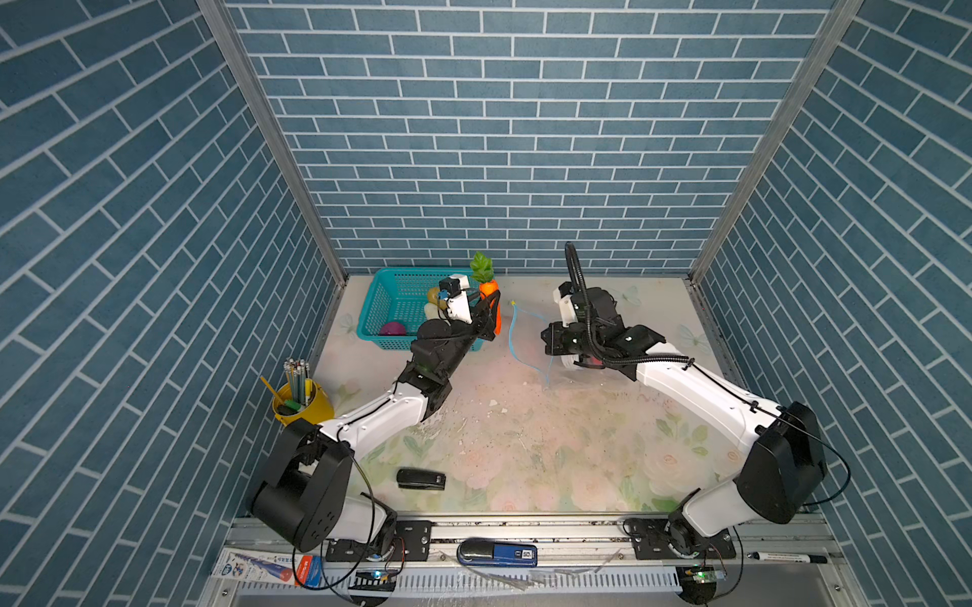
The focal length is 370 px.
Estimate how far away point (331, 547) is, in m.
0.743
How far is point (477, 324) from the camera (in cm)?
70.6
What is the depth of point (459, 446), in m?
0.878
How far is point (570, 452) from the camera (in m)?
0.872
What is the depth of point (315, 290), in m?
1.126
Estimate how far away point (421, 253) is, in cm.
120.0
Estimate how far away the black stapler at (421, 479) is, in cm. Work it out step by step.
Physical size ≈ 11.1 cm
Opposite edges: (395, 479), (447, 479)
Apparent size = 447 - 395 = 52 px
Depth = focal length * physical size / apparent size = 370 * 11.1 / 52 = 79.0 cm
